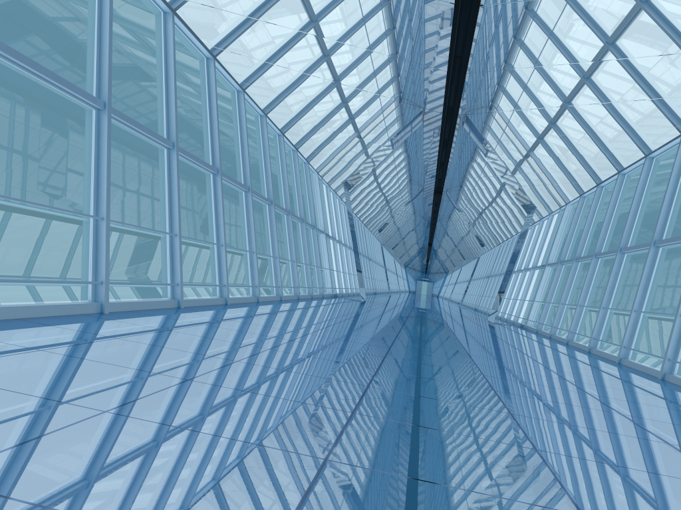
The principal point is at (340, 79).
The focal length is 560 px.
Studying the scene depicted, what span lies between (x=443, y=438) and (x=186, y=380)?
153cm

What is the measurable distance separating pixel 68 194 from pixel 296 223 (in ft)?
55.1

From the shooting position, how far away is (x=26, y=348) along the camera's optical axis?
11.7ft

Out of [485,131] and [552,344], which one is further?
[552,344]

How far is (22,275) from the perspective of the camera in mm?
36149

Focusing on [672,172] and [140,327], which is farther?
[672,172]

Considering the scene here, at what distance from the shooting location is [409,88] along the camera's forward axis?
892 cm

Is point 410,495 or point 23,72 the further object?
point 23,72

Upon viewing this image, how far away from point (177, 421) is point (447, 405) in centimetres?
211

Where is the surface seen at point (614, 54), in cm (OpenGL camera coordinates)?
(354, 33, -726)

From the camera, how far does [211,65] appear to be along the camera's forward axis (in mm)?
11238

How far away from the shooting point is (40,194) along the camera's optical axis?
38.2 meters

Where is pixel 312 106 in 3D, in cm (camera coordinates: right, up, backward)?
(-60, -58, -1227)

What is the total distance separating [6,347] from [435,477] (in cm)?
274

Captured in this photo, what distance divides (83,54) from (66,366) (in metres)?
43.9

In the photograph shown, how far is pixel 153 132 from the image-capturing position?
313 inches

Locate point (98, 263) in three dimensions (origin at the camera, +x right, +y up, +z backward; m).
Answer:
(-2.61, -1.98, -6.08)

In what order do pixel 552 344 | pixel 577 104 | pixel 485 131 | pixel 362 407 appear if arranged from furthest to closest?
pixel 552 344
pixel 485 131
pixel 577 104
pixel 362 407

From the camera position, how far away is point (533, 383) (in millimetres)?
5687

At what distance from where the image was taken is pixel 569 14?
612 centimetres

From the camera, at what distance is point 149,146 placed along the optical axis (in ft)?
116

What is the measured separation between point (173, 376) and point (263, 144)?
37.1 feet

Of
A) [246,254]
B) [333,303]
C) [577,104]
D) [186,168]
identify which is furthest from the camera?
[186,168]
